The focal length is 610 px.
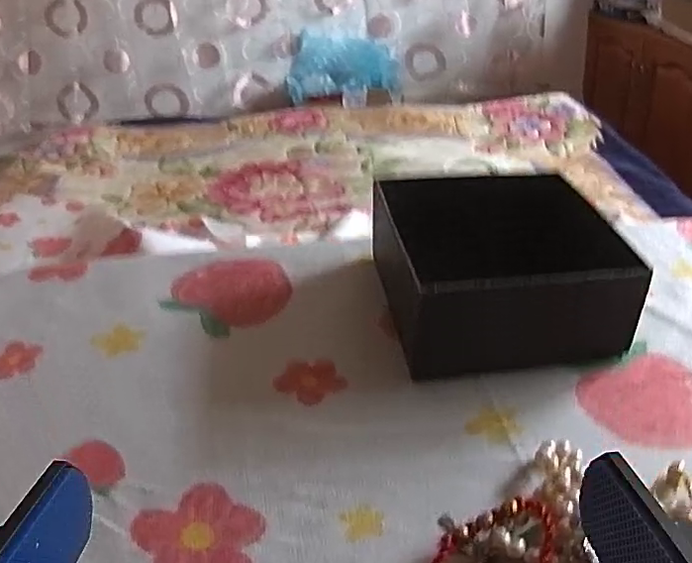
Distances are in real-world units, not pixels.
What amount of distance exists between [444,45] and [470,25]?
126 millimetres

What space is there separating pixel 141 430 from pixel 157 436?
10mm

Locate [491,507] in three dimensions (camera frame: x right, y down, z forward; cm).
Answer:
(6.1, 9.5, 23.8)

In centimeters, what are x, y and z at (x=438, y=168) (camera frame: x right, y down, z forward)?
(19.2, -23.6, 124.8)

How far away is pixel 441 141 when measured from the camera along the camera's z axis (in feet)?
4.489

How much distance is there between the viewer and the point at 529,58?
2.151 m

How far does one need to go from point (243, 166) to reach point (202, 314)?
967mm

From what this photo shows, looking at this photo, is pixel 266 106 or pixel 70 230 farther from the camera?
pixel 266 106

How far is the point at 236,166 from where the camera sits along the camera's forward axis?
4.187 ft

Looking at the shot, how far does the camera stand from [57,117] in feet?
6.588

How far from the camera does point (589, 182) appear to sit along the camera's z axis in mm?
1189

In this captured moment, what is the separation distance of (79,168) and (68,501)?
1270 mm

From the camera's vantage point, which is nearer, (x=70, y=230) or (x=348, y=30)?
(x=70, y=230)

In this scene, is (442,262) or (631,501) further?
(442,262)

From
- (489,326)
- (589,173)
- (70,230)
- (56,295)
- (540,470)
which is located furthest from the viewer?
(589,173)

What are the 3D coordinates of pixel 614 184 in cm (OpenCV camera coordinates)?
(56.2, -20.3, 117.9)

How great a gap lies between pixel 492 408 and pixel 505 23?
6.899ft

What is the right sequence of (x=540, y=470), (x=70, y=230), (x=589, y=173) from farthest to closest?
(x=589, y=173) > (x=70, y=230) > (x=540, y=470)

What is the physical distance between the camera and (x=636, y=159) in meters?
1.277

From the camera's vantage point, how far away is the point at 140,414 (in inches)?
11.30

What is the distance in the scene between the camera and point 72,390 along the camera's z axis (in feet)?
0.982

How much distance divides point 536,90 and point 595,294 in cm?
216.6

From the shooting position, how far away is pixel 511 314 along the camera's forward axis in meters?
0.287
